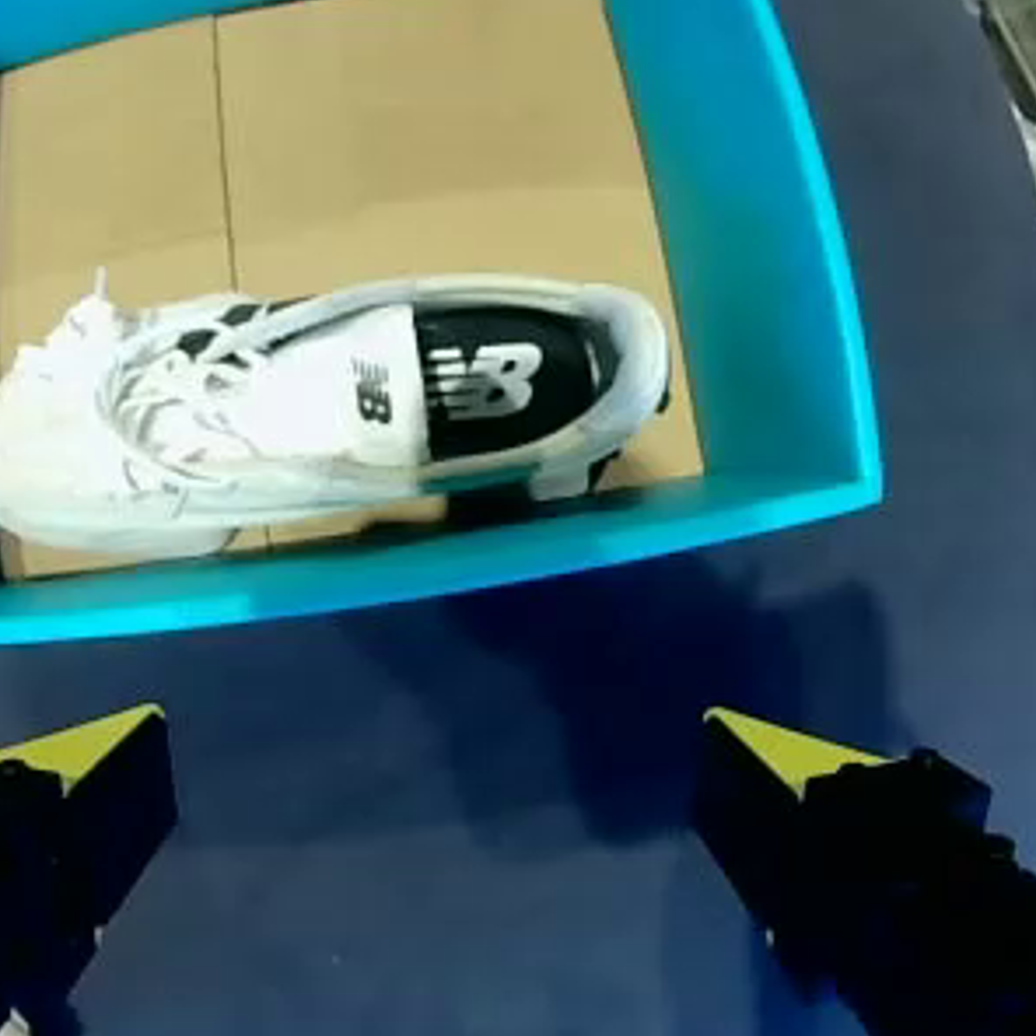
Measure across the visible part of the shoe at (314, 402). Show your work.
Actual span ≈ 7.1 cm
Edges: (312, 299), (318, 512)
Span in the image = √((318 - 312)² + (512 - 299)²) = 213 px
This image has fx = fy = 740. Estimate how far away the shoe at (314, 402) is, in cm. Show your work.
Depth = focal length · actual span / span in the image = 740 · 7.1 / 213 = 24.7 cm
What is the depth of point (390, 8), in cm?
34.0
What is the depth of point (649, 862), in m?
0.342
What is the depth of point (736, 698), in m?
0.347
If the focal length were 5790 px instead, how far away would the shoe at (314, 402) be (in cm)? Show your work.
Depth = focal length · actual span / span in the image = 5790 · 7.1 / 213 = 193.0 cm
